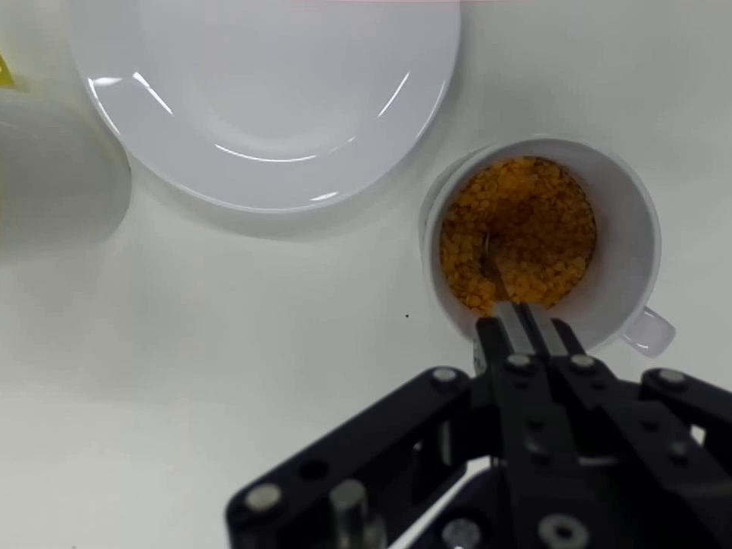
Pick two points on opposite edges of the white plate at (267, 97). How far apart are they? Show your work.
Physical span ≈ 17.0 cm
Edge pixels: (96, 106), (438, 106)
Apparent span = 438 − 96 = 342 px
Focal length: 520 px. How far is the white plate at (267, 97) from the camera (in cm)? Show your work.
Distance from the camera = focal length × physical span / apparent span = 520 × 17.0 / 342 = 25.8 cm
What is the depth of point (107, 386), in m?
0.303
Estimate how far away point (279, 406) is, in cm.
30.7
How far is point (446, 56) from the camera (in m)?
0.262
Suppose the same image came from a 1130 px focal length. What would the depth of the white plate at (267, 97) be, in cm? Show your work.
Distance from the camera = focal length × physical span / apparent span = 1130 × 17.0 / 342 = 56.2 cm
